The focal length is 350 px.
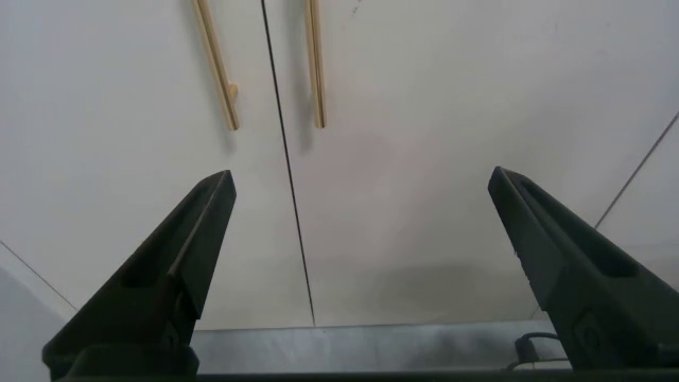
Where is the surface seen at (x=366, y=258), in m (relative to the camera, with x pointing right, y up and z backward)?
(0.044, -0.099, -0.523)

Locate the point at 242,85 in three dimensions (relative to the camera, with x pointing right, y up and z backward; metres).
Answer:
(-0.086, 0.097, -0.310)

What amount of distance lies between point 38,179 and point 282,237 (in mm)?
297

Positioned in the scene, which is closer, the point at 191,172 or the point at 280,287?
the point at 191,172

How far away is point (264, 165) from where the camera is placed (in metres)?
0.385

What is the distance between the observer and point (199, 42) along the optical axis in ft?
0.925

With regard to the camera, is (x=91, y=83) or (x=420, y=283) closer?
(x=91, y=83)

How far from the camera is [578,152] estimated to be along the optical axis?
37.3 cm

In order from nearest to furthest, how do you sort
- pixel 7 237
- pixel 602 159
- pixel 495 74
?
1. pixel 495 74
2. pixel 602 159
3. pixel 7 237

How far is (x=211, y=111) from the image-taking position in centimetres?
33.5

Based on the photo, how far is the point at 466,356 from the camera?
740 mm

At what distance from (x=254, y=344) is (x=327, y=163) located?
57.9 centimetres

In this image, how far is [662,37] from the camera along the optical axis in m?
0.278

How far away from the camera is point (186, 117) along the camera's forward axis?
338 millimetres

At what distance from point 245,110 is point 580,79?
310mm

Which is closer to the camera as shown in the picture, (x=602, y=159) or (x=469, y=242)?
(x=602, y=159)

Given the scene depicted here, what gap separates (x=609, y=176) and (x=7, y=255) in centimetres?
83.3

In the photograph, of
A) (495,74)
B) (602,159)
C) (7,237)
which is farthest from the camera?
(7,237)

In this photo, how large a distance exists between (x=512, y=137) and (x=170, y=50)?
13.15 inches

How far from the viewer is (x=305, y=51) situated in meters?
0.282

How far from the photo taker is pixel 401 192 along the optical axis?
0.414 m

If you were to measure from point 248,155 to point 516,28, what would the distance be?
0.900 feet

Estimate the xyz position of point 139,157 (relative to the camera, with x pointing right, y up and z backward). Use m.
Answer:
(-0.217, 0.039, -0.376)
